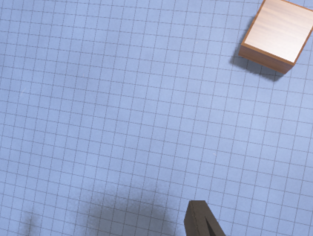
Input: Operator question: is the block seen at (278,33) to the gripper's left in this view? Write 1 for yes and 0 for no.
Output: 0
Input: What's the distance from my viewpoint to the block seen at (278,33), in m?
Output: Around 0.210 m
